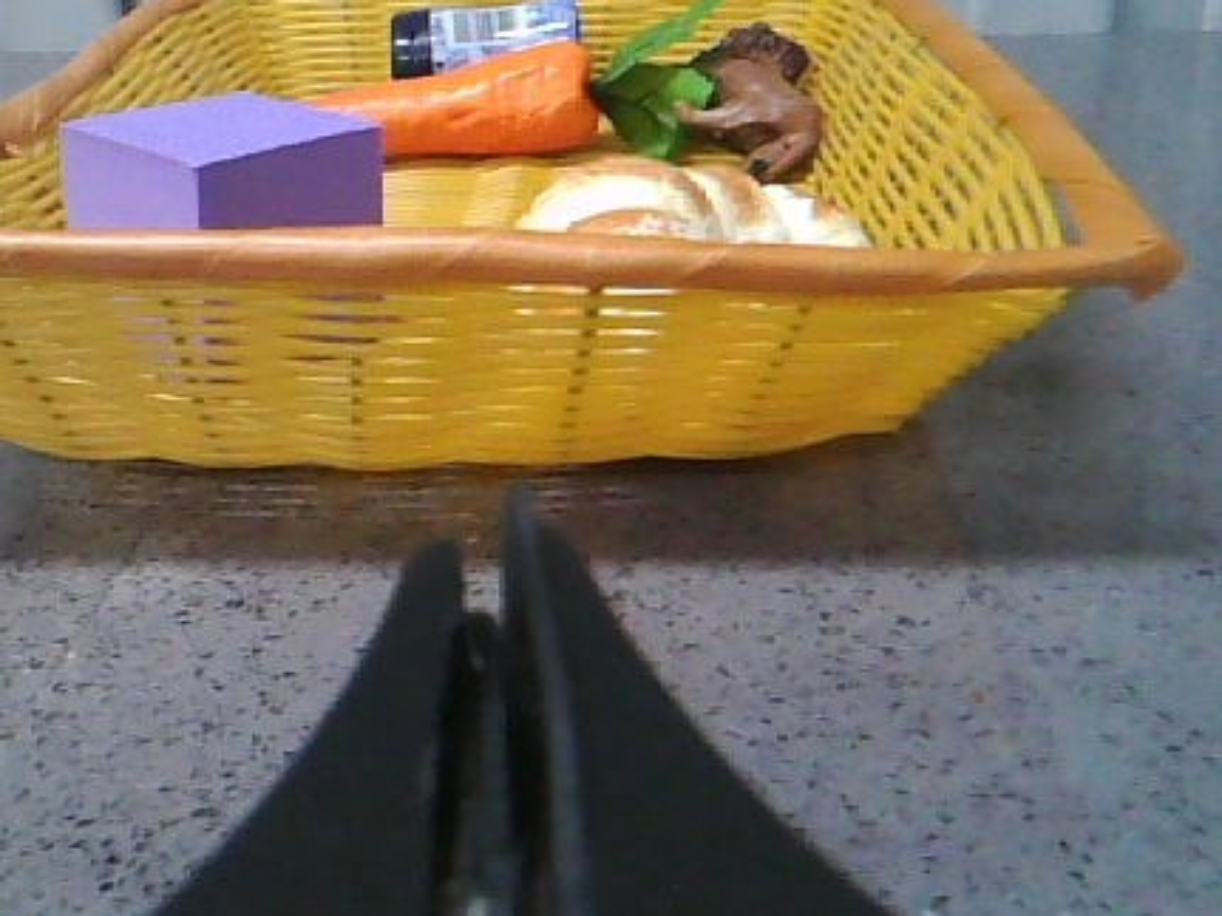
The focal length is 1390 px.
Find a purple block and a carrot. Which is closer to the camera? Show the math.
Purple block: pixel (239, 160), depth ~ 33.0 cm
Carrot: pixel (523, 97), depth ~ 52.0 cm
Depths: 33.0 < 52.0
Answer: purple block
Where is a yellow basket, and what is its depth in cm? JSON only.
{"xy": [440, 336], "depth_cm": 27.1}
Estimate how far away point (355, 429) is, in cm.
29.2
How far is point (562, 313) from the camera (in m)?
0.266
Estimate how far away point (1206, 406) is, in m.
0.352
